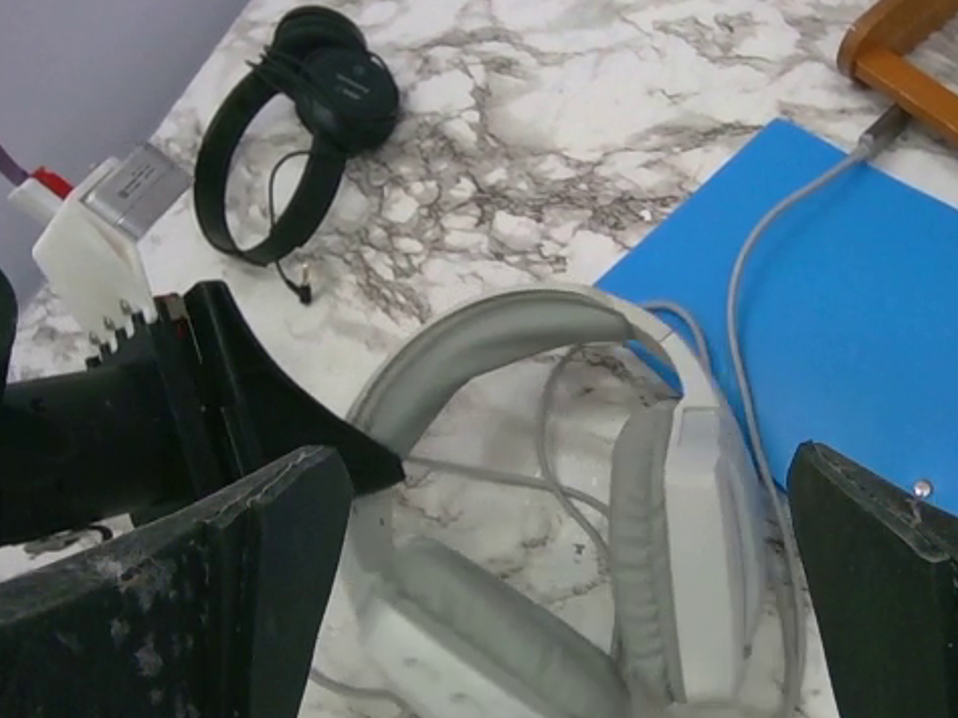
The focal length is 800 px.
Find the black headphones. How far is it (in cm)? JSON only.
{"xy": [320, 63], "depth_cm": 53.0}
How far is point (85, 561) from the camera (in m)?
0.09
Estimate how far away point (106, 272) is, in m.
0.30
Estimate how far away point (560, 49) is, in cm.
54.6
